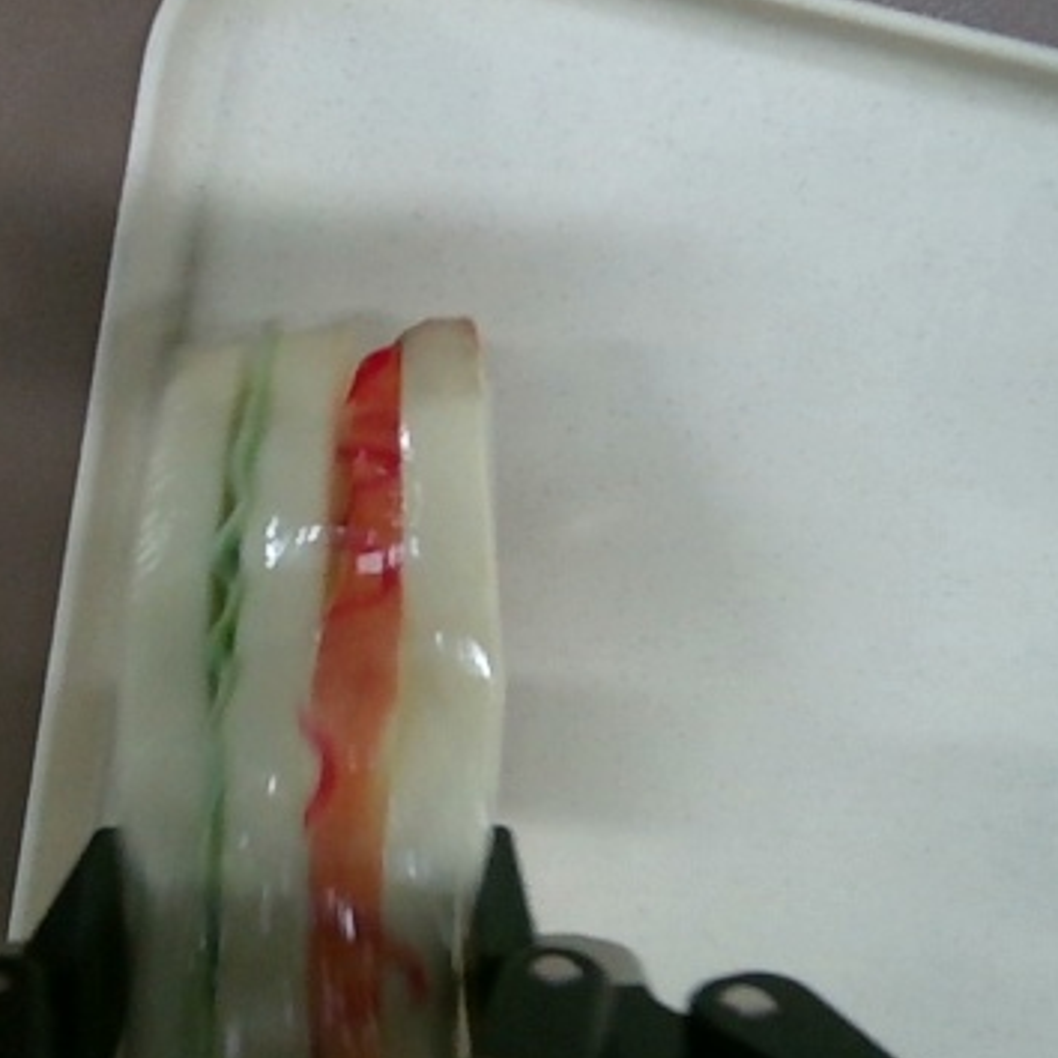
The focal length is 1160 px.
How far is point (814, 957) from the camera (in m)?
0.228
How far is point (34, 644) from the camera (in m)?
0.226
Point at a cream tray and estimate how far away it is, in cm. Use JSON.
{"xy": [930, 440], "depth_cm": 20.4}
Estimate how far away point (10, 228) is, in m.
0.208
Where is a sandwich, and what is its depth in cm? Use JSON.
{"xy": [321, 584], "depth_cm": 13.8}
